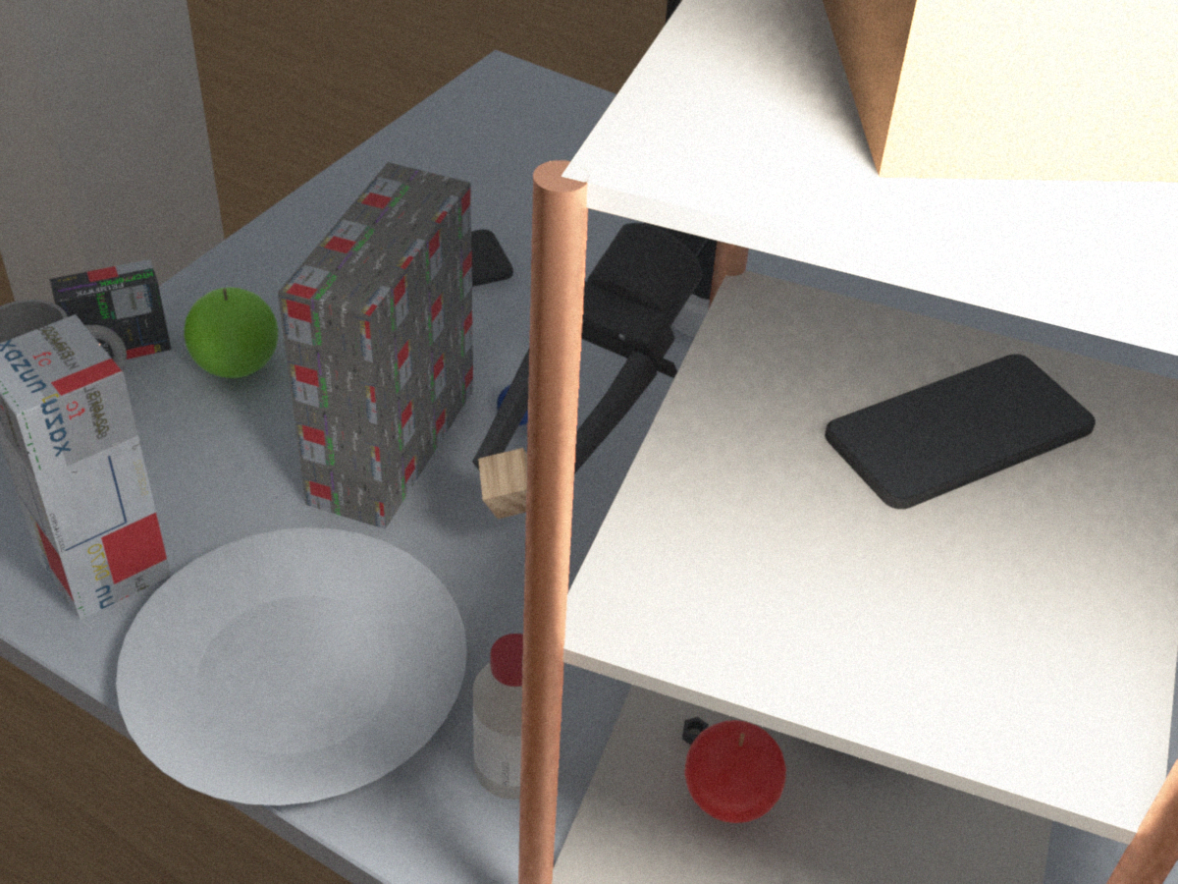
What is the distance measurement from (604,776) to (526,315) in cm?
48.0

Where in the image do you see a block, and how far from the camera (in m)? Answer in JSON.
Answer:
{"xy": [505, 482], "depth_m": 0.948}

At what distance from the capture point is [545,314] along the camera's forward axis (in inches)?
21.14

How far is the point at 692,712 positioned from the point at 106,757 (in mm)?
1293

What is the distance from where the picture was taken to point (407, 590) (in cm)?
103.3

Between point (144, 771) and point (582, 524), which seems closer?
point (582, 524)

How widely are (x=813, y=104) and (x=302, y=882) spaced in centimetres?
157.7

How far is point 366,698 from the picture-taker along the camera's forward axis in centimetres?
97.8

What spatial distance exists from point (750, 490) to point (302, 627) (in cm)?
39.7

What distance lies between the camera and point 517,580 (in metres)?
1.06

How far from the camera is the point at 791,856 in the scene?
900 mm

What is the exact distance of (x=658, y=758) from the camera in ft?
3.11

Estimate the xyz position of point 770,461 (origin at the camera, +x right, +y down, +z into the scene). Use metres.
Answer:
(0.097, 0.010, 0.779)

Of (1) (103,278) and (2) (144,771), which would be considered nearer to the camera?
(1) (103,278)

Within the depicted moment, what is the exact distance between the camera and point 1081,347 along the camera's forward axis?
50.60 inches

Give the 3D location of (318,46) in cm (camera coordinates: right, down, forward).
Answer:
(-63.3, -92.5, 341.5)

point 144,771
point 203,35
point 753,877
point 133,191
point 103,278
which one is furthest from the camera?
point 203,35

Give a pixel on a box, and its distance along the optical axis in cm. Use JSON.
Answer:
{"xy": [118, 305], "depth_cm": 117.8}

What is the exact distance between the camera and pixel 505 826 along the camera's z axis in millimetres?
918
